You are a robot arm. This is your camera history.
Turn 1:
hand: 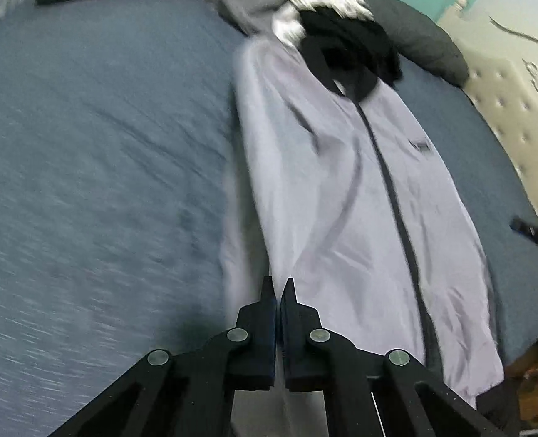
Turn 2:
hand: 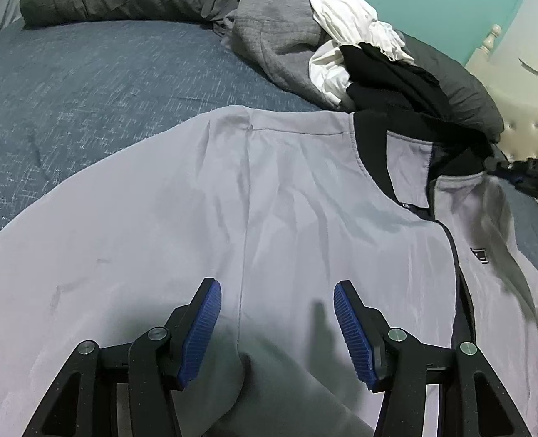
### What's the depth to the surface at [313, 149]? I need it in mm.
233 millimeters

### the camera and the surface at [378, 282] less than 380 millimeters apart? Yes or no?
Yes

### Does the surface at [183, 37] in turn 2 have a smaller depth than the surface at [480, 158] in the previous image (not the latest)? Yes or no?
Yes

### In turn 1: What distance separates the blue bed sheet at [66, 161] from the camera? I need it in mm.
212 millimeters

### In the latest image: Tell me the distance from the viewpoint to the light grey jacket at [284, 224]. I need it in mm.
171 millimeters

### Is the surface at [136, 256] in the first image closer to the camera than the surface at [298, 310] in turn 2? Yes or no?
No

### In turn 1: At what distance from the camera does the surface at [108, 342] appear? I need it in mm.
169 millimeters

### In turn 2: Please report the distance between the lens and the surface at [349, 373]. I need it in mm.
123 millimeters

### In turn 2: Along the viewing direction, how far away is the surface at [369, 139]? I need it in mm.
264 millimeters

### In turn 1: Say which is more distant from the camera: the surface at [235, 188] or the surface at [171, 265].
The surface at [235, 188]

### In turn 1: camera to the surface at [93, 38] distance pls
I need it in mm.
307 millimeters

